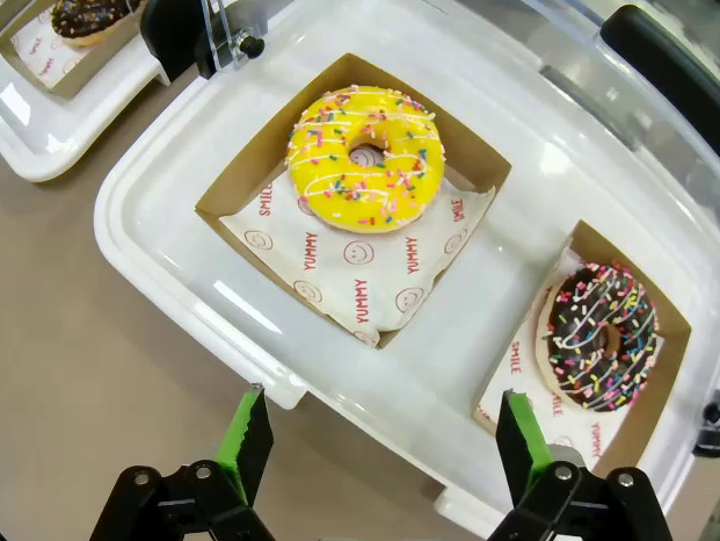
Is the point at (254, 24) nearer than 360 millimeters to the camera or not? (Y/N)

Y

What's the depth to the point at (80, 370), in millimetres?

228 millimeters

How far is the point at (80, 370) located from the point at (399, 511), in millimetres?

226 millimeters

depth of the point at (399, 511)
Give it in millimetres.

233 millimeters

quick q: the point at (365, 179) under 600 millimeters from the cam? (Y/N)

Y

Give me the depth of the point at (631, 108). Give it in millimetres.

263 millimeters

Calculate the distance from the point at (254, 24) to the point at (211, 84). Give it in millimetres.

48 millimeters

